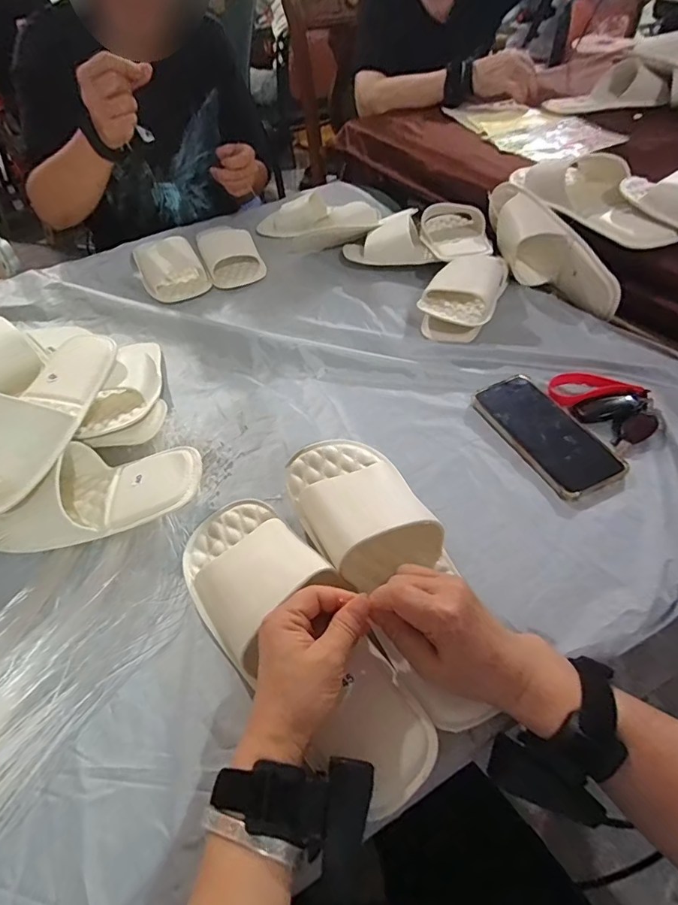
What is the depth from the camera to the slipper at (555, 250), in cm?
67.7
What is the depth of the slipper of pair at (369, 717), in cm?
37.9
